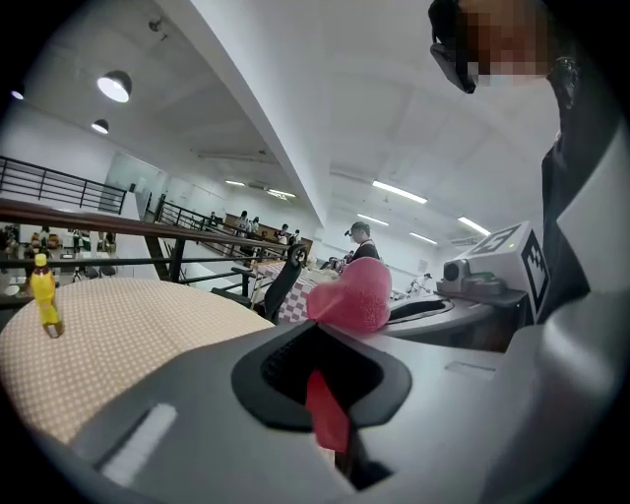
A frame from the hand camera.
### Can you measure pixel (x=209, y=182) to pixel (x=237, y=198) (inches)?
Somewhere around 67.9 inches.

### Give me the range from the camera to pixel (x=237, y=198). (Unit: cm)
708.4 centimeters, roughly.

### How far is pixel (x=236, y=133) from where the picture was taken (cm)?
362.5 centimeters.

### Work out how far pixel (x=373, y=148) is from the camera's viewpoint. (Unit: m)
Roughly 3.139 meters.

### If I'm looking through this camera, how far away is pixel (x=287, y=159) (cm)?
That's 199.8 centimeters.

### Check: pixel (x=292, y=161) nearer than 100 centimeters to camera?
No.

